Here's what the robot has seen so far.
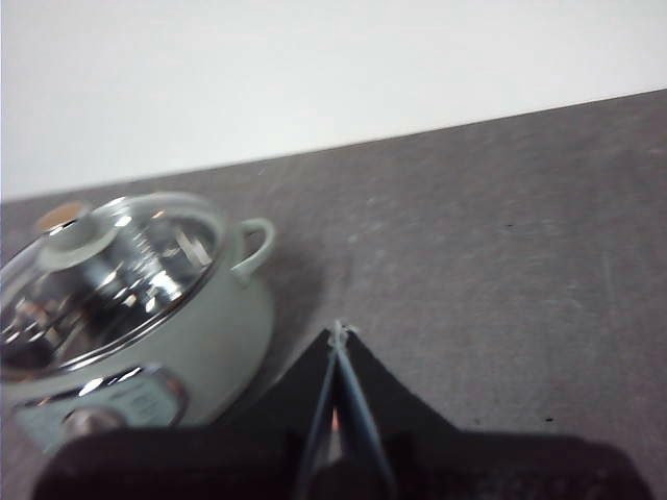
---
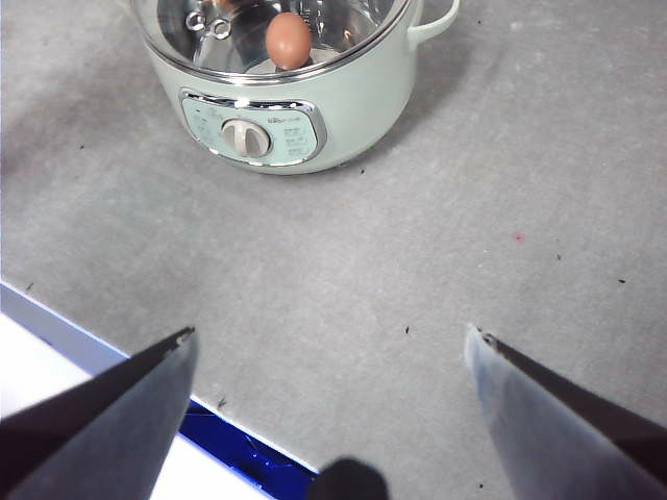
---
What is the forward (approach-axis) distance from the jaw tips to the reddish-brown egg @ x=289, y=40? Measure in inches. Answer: Approximately 13.8 in.
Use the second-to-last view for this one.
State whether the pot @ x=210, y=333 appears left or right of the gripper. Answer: Left, that's it.
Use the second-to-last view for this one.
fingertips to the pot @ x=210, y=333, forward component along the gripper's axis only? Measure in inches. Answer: 8.2 in along the approach axis.
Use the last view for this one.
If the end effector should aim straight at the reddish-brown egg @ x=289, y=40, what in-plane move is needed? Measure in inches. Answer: 1.8 in left and 3.7 in up, then it's aligned.
